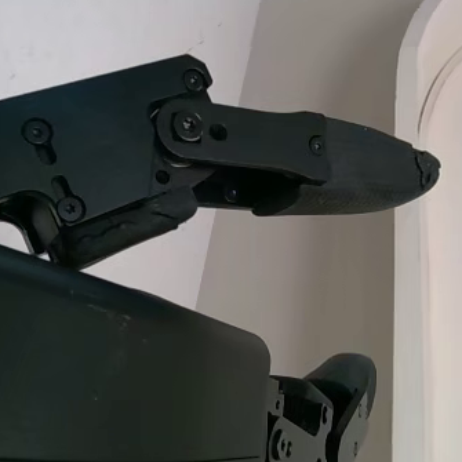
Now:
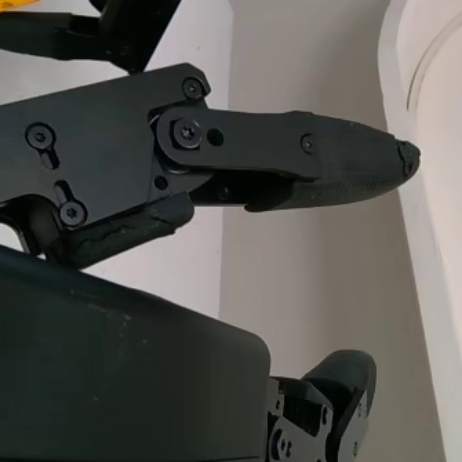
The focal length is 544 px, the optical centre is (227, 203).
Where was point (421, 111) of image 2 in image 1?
[434, 119]
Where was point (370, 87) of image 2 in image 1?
[387, 87]
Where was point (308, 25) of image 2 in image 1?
[337, 16]
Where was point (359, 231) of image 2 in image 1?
[350, 227]
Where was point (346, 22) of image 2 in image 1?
[376, 18]
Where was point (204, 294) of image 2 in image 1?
[192, 266]
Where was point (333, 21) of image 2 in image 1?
[363, 15]
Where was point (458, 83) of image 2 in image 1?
out of view
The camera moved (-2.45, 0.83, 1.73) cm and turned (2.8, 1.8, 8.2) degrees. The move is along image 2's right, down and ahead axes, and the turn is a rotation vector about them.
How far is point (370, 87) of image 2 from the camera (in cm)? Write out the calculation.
Same point in image 1: (387, 87)
Lens distortion: small
Without the rotation = (387, 87) rotated by (-2.8, -1.8, -8.2) degrees = (351, 95)
Parallax in x = 351 - 370 = -19 px
Pixels from centre = 351 - 227 = 124 px
Depth = (focal length × move right - pixels from centre × move ahead) / parallax = (544 × (-2.45) - 124 × 1.73) / (-19) = (-1332.8 - 214.52) / (-19) = -1547.32 / (-19) = 81.4 cm
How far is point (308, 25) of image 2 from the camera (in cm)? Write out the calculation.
Same point in image 1: (337, 16)
Lens distortion: small
Without the rotation = (337, 16) rotated by (-2.8, -1.8, -8.2) degrees = (293, 34)
Parallax in x = 293 - 308 = -15 px
Pixels from centre = 293 - 227 = 66 px
Depth = (focal length × move right - pixels from centre × move ahead) / parallax = (544 × (-2.45) - 66 × 1.73) / (-15) = (-1332.8 - 114.18) / (-15) = -1446.98 / (-15) = 96.5 cm
